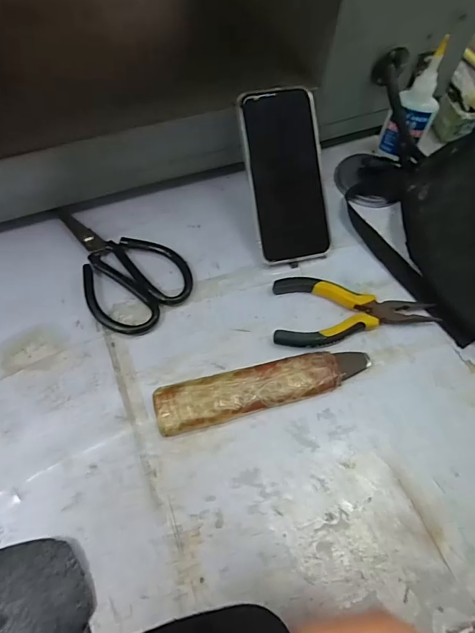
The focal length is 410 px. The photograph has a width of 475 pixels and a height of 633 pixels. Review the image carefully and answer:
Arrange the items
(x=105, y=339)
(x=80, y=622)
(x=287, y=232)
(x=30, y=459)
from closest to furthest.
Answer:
(x=80, y=622), (x=30, y=459), (x=105, y=339), (x=287, y=232)

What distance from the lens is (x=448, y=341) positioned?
39.1 centimetres

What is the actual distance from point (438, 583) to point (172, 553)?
0.20 metres

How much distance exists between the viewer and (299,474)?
330 mm

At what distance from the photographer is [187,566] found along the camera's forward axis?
0.30 m

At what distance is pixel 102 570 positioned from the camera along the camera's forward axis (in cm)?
29.5

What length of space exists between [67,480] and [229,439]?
13.0 centimetres

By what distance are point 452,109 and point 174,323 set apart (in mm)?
420

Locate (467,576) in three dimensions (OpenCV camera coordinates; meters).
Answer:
(0.170, 0.192, 0.302)

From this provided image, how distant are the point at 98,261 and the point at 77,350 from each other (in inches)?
3.65

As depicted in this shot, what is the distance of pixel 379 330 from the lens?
0.39 metres

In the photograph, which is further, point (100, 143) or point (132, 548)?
point (100, 143)

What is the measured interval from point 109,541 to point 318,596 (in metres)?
0.16

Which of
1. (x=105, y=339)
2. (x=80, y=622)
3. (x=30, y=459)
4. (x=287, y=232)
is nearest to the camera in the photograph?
(x=80, y=622)

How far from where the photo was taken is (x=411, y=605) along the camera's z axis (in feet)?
0.96

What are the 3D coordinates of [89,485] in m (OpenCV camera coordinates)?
(-0.115, 0.131, 0.318)

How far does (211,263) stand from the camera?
419 millimetres

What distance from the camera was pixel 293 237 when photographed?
42.0 centimetres

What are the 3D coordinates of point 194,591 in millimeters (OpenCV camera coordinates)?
(-30, 195, 291)

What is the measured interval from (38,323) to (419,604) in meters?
0.38

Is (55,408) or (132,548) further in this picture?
(55,408)

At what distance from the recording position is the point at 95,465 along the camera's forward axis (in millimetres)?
326

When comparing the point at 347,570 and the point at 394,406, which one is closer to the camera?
the point at 347,570
